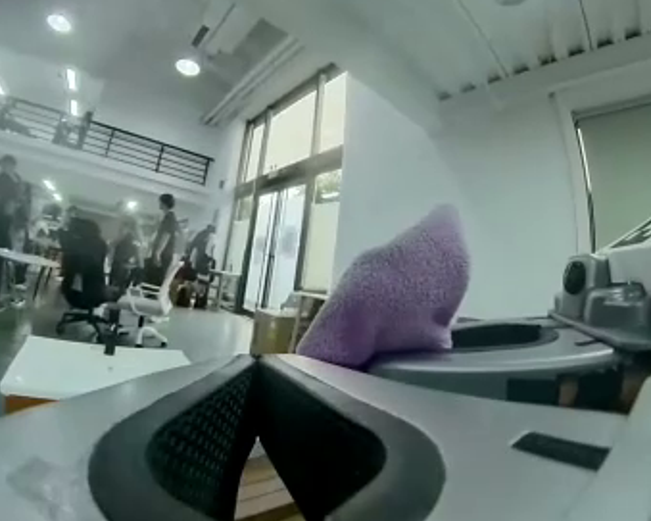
pixel (43, 127) z-depth	11.4 feet
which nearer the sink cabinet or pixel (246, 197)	sink cabinet not found
depth of the cloth	0.4 feet
